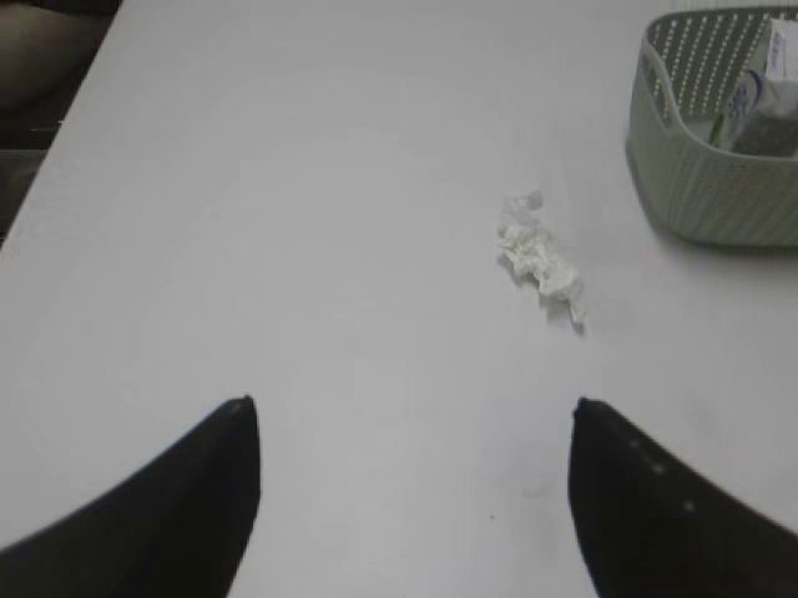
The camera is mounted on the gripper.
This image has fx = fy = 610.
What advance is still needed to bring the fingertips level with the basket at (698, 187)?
About 27.0cm.
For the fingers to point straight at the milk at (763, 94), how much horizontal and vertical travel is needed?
Right: 21.5cm; up: 4.7cm.
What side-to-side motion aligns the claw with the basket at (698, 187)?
Right: 17.6cm.
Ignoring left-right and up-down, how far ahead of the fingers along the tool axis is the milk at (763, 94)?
About 29.1cm.
